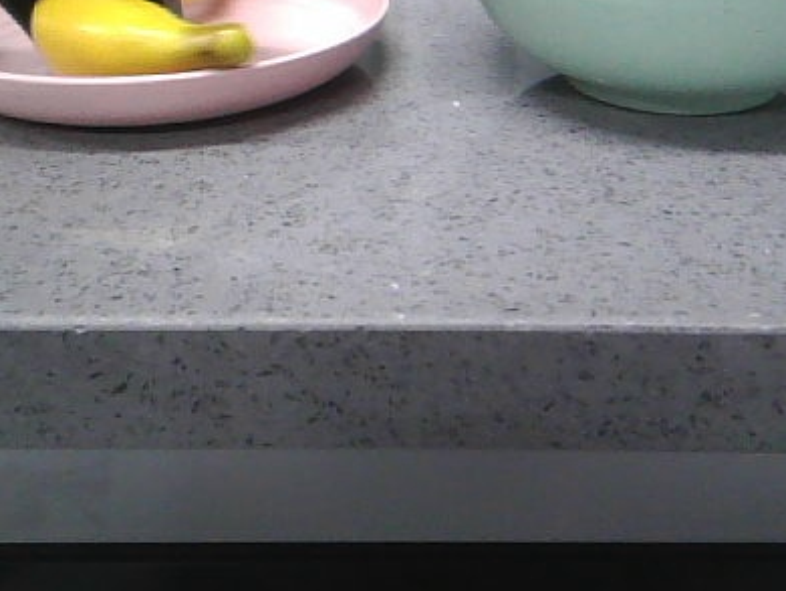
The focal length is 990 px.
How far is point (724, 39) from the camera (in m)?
0.32
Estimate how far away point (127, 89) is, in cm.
33.1
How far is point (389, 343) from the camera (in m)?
0.25
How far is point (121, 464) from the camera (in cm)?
29.2
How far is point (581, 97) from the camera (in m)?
0.39
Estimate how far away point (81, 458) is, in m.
0.29
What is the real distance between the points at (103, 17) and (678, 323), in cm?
22.0
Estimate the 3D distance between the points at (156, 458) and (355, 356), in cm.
8.0
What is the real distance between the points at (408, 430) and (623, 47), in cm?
14.8
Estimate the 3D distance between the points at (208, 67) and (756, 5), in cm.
18.0
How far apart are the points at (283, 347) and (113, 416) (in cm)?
5.1
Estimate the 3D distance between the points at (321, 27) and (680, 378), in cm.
27.3
